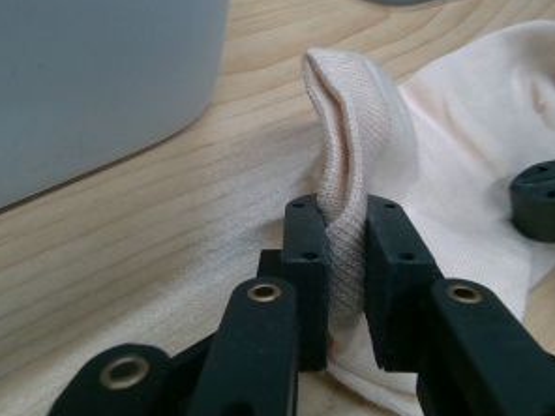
Say the depth of pixel <287, 117>. [millimeters] 151 mm
Say the depth of the sock at <465, 169>. [millimeters] 145 mm
Say the depth of pixel <495, 158>. [millimeters] 149 mm
Say the depth of pixel <242, 29>. [millimeters] 175 mm
Say the depth of pixel <104, 47>. [millimeters] 88 mm
Say the depth of pixel <139, 355>. [millimeters] 62 mm
Can you tell if pixel <527, 338> is more than 110 mm away from the camera? (Y/N) N
